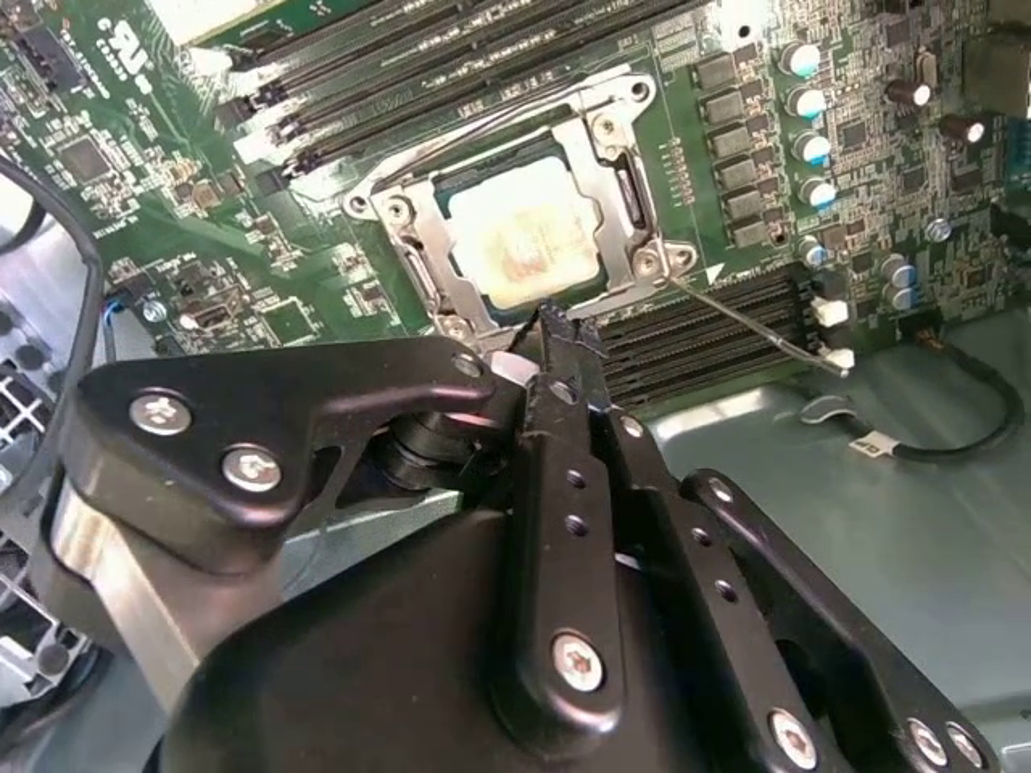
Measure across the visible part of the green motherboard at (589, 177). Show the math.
Physical size ≈ 30.8 cm
Opposite edges: (44, 177), (1004, 177)
Size in the image = 1004 - 44 = 960 px
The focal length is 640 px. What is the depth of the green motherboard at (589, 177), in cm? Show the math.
Depth = focal length * physical size / size in the image = 640 * 30.8 / 960 = 20.5 cm
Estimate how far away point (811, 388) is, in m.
0.237
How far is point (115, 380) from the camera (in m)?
0.070
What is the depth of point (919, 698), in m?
0.084
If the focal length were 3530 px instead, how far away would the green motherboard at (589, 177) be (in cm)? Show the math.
Depth = focal length * physical size / size in the image = 3530 * 30.8 / 960 = 113.3 cm
